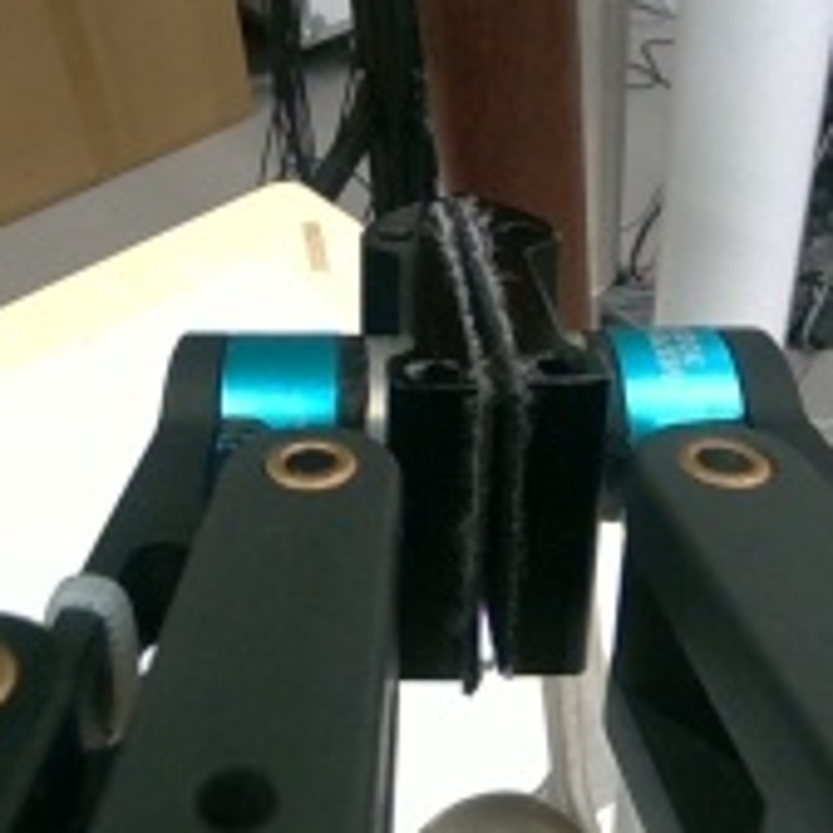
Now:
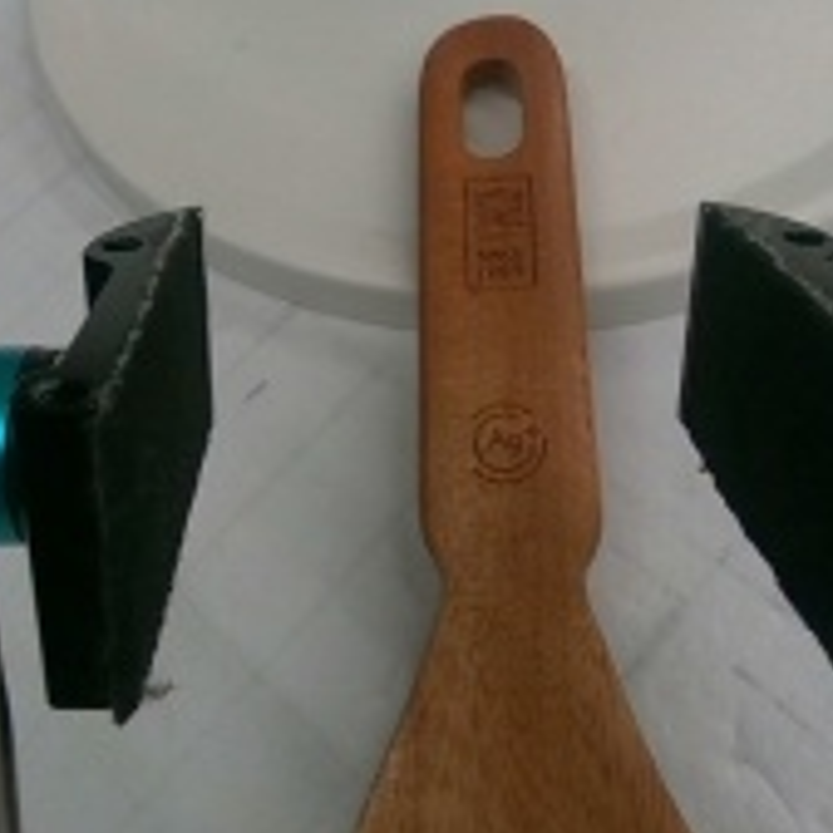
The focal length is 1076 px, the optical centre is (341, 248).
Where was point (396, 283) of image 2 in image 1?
out of view
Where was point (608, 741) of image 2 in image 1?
out of view
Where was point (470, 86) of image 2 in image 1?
out of view
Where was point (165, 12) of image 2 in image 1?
out of view
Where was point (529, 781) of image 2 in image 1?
out of view
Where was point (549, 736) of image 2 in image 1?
out of view
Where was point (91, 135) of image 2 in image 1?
out of view
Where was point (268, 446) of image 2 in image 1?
out of view
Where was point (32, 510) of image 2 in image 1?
on the gripper
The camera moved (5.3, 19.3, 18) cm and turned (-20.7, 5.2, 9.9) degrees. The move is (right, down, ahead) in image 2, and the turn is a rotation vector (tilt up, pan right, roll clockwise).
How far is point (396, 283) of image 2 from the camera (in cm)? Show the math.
In image 1: out of view, so can't triangulate
Estimated depth ~ 17.4 cm
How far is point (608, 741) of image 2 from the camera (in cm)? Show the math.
In image 1: out of view, so can't triangulate
Estimated depth ~ 13.0 cm
